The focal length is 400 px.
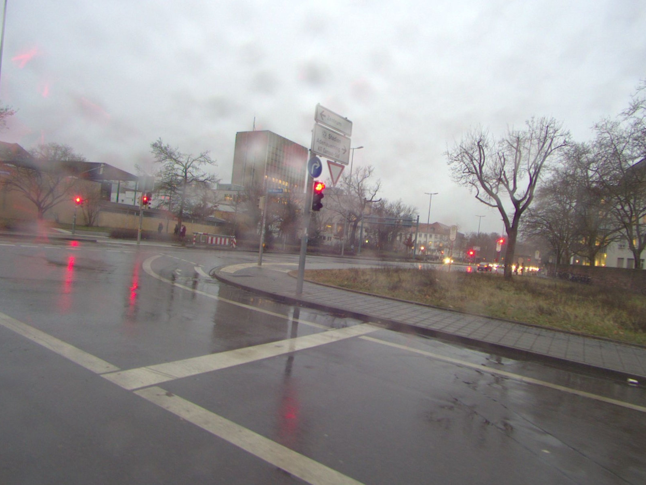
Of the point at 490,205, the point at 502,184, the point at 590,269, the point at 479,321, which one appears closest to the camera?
the point at 479,321

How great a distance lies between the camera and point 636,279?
3725cm

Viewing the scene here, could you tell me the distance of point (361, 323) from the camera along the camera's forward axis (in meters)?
8.86

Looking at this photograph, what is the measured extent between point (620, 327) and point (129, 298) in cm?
1223

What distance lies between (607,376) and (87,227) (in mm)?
53807

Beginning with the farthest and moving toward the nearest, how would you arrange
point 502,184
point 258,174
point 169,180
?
point 169,180, point 502,184, point 258,174

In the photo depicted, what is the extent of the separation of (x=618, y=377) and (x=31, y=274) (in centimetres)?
1262

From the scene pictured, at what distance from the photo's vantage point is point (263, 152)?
37.7ft

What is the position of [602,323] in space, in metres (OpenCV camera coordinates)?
(7.62, 2.10, 10.49)

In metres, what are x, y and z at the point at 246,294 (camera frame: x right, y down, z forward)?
(-2.16, 1.42, 11.35)

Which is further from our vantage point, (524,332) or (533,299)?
(533,299)

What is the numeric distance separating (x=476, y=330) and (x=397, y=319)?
5.86 feet

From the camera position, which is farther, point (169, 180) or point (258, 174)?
point (169, 180)

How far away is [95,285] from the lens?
9.36 m

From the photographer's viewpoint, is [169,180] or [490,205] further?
[169,180]

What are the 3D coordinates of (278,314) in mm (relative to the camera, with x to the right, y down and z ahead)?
(-966, 1506, 8704)

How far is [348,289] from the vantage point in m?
13.0

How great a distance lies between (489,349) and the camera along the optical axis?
771 cm

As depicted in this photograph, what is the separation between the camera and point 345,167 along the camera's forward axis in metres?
12.3

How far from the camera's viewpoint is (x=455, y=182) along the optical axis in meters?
26.2

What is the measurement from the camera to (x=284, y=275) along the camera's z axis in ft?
51.2

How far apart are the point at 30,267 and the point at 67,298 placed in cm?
556

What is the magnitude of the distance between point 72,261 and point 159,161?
143 ft
